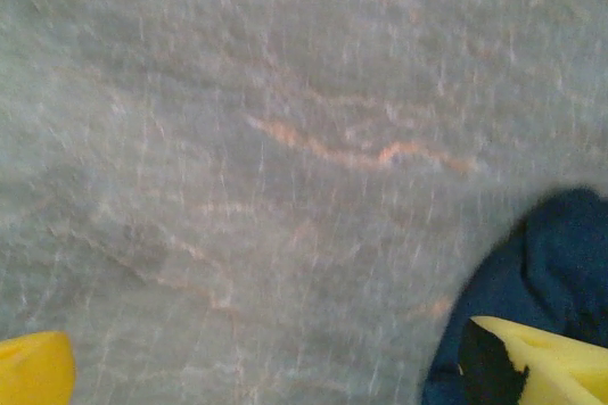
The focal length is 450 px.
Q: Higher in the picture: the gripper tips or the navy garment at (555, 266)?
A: The navy garment at (555, 266).
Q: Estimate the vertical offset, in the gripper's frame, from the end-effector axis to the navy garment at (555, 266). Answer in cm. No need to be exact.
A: 12 cm down.
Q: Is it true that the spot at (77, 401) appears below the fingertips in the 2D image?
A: Yes.
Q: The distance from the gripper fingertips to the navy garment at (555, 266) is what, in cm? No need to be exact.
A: ~30 cm.
